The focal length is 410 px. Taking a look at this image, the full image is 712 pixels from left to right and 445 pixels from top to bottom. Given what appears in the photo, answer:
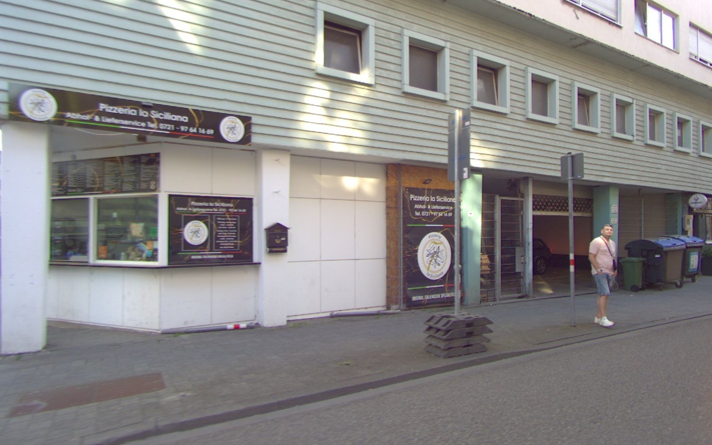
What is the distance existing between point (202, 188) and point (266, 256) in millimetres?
1513

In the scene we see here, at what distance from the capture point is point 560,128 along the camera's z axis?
10.8m

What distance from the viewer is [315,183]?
7794 millimetres

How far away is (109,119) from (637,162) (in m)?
14.3

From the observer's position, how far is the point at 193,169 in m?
6.61

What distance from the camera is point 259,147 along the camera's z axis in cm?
682

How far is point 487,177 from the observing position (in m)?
11.8

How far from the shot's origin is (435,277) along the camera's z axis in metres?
9.03

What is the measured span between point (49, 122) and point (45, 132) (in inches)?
8.2

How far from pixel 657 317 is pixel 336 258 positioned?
19.4 ft

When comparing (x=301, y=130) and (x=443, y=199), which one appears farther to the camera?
(x=443, y=199)

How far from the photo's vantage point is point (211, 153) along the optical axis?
679 centimetres

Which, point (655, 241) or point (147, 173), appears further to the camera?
point (655, 241)

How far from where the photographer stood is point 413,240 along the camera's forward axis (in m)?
8.69

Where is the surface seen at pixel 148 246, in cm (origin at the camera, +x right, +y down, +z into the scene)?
(-348, 38, 670)

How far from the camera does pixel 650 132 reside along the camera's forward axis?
1361 centimetres

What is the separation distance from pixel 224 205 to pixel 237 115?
1.47 m

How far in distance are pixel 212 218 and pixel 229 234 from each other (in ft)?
1.28

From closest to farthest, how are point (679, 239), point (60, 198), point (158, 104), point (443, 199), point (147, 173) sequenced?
1. point (158, 104)
2. point (147, 173)
3. point (60, 198)
4. point (443, 199)
5. point (679, 239)

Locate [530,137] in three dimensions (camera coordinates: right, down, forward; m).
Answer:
(4.29, -2.00, 10.15)

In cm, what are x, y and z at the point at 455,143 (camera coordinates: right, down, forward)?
(127, -98, 526)

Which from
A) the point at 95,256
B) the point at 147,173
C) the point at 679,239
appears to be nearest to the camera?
the point at 147,173

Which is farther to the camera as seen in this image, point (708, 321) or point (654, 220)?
point (654, 220)
